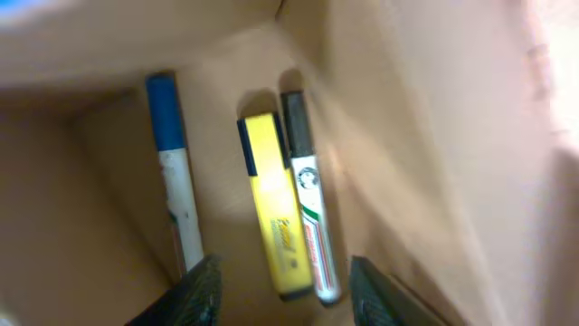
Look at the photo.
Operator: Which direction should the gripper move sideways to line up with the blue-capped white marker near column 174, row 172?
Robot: Left.
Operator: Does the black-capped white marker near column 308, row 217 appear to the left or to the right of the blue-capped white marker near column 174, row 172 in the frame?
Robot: Right.
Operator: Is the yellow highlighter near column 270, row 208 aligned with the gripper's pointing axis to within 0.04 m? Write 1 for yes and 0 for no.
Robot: 1
